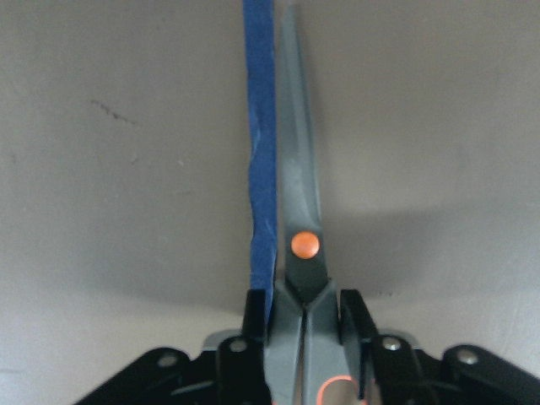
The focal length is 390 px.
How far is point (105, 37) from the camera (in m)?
0.13
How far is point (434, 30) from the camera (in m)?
0.13
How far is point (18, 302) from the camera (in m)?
0.16
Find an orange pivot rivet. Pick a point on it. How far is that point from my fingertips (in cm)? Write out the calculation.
Where the fingertips would meet: at (302, 343), depth: about 16.0 cm
Orange pivot rivet: at (305, 244), depth: about 14.7 cm
Forward = object depth - fingertip depth = 14.7 - 16.0 = -1.3 cm
Right of the fingertips: about 0.0 cm
Down from the fingertips: about -4.2 cm
Straight-line distance = sqrt(forward^2 + right^2 + down^2) = sqrt((-1.3)^2 + 0.0^2 + (-4.2)^2) = 4.4 cm
